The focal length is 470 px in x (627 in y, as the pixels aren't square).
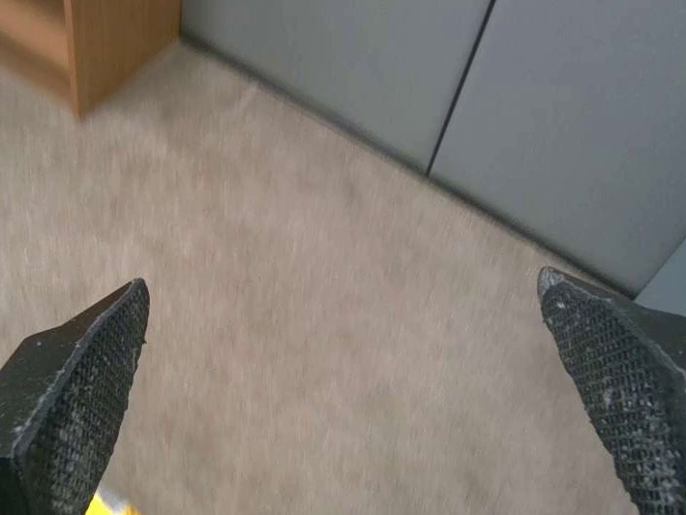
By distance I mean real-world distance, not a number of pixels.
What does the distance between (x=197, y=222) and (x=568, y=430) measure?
1.875ft

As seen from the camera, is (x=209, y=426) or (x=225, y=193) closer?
(x=209, y=426)

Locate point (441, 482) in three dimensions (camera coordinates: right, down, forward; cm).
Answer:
(11.5, 20.0, 56.5)

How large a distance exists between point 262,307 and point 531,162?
51.2 centimetres

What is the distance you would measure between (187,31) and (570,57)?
67.5 cm

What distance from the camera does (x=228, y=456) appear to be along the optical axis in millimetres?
496

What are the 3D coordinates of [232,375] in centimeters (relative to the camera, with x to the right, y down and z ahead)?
(-13.3, 10.5, 55.4)

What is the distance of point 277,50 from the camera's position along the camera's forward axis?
2.942 ft

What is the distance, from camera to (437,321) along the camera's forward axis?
72.5 cm

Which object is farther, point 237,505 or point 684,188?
point 684,188

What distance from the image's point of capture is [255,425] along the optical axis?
1.728 ft

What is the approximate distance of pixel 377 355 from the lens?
647 mm

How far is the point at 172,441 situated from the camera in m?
0.485

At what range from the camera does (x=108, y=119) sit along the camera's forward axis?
2.442ft

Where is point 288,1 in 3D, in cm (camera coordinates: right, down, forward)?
(-9.7, -33.7, 83.5)

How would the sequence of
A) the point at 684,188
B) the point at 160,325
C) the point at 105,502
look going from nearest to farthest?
the point at 105,502
the point at 160,325
the point at 684,188

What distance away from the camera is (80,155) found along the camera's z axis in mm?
683

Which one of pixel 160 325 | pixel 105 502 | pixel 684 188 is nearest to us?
pixel 105 502

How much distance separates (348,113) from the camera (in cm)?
92.3

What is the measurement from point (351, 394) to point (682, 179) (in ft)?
1.920

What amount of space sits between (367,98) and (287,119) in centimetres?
15.1

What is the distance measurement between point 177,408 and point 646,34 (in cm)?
71.2

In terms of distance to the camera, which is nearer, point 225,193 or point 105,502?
point 105,502
